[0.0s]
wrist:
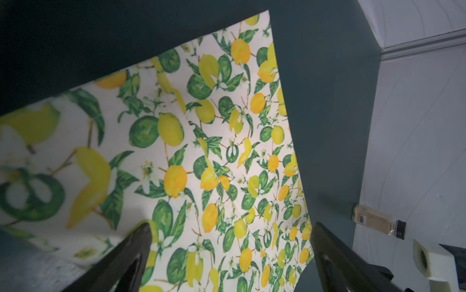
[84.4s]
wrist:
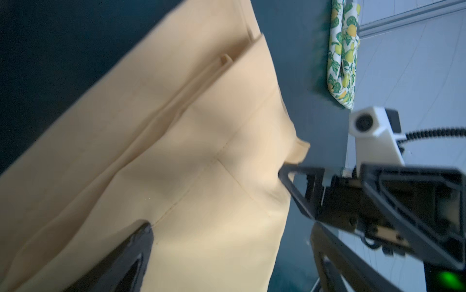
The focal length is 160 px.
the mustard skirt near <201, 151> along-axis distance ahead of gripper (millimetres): 46
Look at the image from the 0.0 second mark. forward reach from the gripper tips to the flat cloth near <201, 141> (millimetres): 63
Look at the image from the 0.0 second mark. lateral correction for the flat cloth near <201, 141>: left
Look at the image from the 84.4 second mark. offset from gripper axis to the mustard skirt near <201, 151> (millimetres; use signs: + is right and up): [-20, +26]
